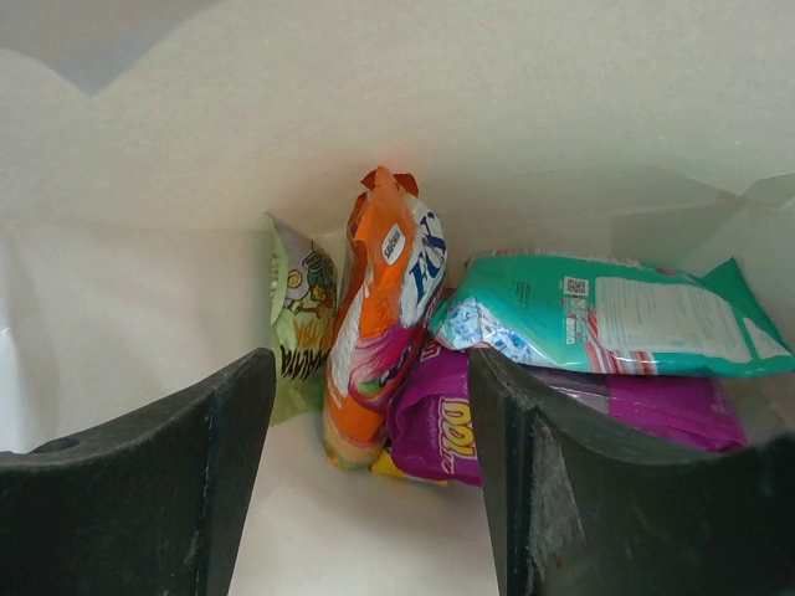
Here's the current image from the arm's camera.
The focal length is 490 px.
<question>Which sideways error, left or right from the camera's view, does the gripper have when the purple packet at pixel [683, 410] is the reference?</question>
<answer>Left.</answer>
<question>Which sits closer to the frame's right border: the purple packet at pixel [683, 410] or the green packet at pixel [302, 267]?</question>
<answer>The purple packet.</answer>
